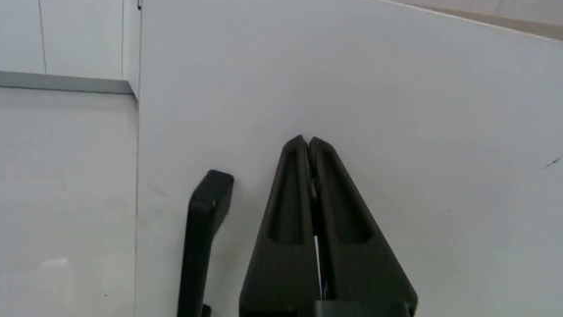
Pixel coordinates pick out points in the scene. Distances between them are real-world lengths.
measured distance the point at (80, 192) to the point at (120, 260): 33.6 centimetres
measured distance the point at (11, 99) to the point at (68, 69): 31.2 centimetres
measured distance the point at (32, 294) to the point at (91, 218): 26.6 centimetres
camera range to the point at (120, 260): 89.6 centimetres
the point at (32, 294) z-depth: 76.8 centimetres
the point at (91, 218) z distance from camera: 99.4 centimetres
